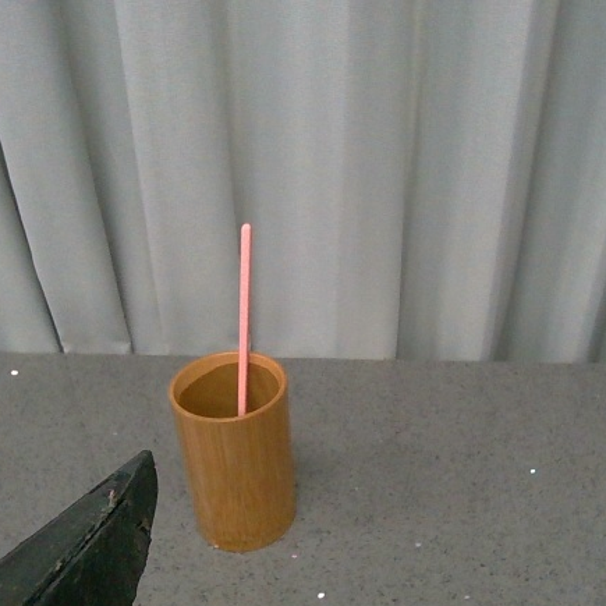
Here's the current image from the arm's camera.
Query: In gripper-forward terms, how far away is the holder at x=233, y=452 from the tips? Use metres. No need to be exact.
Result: Approximately 0.20 m.
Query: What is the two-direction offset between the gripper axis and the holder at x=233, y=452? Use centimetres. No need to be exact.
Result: Left by 7 cm, then down by 18 cm.
